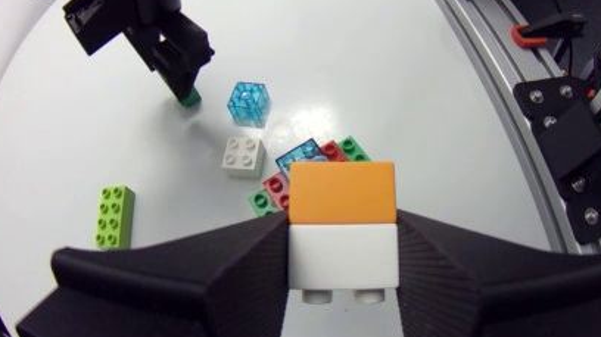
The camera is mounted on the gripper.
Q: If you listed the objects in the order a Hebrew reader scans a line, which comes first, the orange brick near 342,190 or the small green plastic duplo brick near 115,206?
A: the orange brick
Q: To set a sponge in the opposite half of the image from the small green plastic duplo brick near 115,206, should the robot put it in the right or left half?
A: right
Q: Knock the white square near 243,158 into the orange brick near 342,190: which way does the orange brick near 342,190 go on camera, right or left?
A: right
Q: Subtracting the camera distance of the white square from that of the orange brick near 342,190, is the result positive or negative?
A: negative
